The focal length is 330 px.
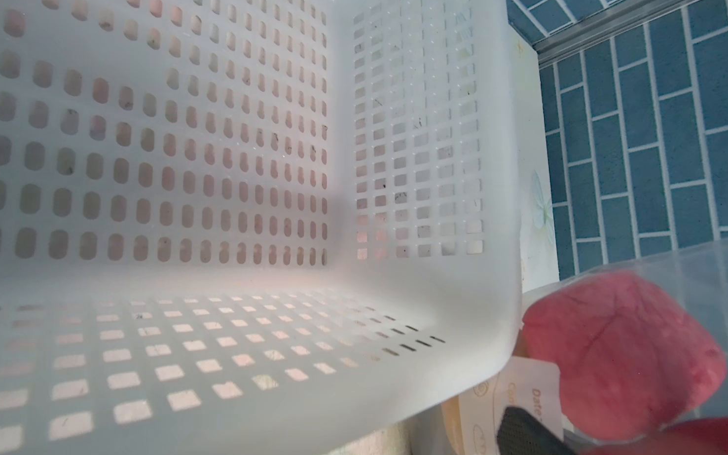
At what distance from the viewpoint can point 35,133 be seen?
0.120 m

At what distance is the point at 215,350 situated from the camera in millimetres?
110

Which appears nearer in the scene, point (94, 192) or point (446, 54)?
point (94, 192)

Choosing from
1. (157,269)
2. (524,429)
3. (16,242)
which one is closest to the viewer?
(524,429)

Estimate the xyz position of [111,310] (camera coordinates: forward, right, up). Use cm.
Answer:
(12.4, -10.1, -3.1)

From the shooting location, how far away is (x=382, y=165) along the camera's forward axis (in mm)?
213

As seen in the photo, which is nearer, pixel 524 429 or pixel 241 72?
pixel 524 429

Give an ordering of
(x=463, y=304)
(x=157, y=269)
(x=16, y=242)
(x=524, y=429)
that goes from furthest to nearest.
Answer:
(x=463, y=304), (x=157, y=269), (x=16, y=242), (x=524, y=429)

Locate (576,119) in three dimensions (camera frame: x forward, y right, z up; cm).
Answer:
(61.4, 36.9, 17.5)

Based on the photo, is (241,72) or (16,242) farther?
(241,72)

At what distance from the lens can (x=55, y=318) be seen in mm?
109

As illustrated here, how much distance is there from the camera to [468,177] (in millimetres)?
181

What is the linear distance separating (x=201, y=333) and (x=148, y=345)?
0.74 inches

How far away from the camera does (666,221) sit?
1.733 feet

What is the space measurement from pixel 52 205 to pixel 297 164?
0.397 ft

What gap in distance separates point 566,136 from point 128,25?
67.2cm

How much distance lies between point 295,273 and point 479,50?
0.155 m

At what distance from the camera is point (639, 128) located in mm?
554

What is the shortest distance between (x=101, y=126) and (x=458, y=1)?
0.191 meters

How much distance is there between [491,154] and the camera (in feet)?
0.574

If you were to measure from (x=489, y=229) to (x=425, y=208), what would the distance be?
3.7 cm

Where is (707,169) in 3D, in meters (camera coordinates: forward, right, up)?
(0.501, 0.474, 0.076)

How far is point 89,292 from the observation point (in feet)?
0.418
